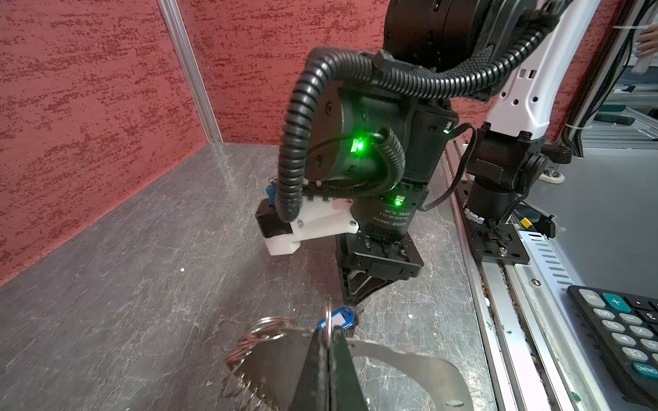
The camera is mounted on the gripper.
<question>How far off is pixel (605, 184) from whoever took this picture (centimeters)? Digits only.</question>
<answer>46.2</answer>
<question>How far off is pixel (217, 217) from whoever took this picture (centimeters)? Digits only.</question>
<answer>47.4</answer>
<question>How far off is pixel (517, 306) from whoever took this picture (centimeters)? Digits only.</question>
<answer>29.6</answer>
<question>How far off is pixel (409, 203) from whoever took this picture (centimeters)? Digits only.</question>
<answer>19.2</answer>
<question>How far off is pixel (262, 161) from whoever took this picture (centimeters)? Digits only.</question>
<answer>65.5</answer>
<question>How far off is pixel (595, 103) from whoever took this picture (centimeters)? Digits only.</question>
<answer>51.8</answer>
